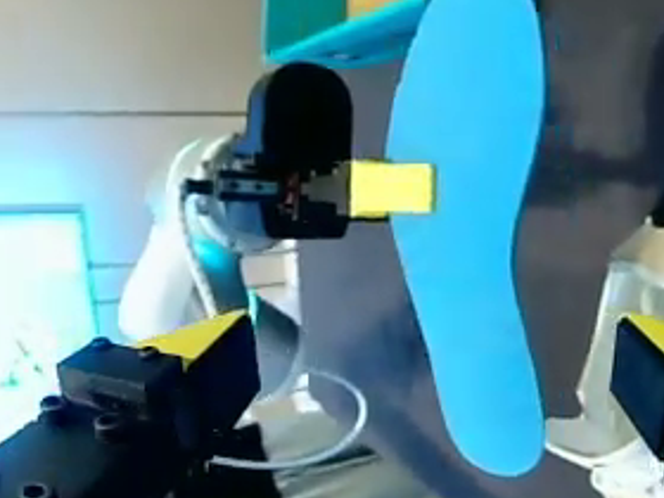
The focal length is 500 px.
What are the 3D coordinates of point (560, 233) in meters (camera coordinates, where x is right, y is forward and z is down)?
(0.215, 0.439, -0.009)

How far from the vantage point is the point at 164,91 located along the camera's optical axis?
1.76 meters

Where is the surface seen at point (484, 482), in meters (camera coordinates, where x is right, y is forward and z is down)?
(0.182, 0.595, 0.320)

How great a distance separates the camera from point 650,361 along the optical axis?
0.09m

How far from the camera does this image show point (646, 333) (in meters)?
0.09

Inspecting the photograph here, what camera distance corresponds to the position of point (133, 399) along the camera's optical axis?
7.8 centimetres

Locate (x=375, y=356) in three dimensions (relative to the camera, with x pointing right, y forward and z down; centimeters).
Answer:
(6.5, 78.8, 17.4)

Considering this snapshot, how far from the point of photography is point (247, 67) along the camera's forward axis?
1.83m

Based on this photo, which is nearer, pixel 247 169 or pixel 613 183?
pixel 247 169

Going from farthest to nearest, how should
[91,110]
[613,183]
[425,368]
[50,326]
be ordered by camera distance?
1. [91,110]
2. [50,326]
3. [425,368]
4. [613,183]

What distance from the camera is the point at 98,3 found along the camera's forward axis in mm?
1411

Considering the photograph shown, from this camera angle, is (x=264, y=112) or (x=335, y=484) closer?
(x=264, y=112)

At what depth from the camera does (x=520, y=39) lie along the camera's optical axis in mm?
185

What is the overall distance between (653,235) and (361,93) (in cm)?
52.5

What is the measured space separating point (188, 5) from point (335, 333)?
4.184ft

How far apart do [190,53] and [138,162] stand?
46.8 centimetres

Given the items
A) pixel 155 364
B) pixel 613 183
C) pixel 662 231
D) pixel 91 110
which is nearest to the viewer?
pixel 155 364

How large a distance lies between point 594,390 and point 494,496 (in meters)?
0.35

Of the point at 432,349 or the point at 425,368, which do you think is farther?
the point at 425,368

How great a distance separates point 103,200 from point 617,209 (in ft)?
6.09

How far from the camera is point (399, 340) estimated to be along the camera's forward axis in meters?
0.72

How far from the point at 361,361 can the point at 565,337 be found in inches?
16.90

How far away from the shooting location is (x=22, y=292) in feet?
4.79
